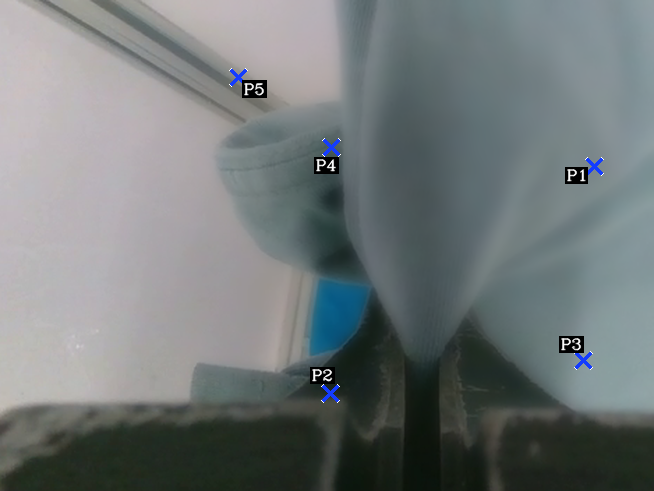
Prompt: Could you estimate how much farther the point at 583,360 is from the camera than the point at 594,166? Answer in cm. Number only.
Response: 3.5

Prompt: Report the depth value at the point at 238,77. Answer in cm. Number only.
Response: 49.3

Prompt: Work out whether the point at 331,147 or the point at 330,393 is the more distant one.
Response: point at 331,147

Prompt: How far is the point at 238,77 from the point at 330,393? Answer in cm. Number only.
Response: 44.3

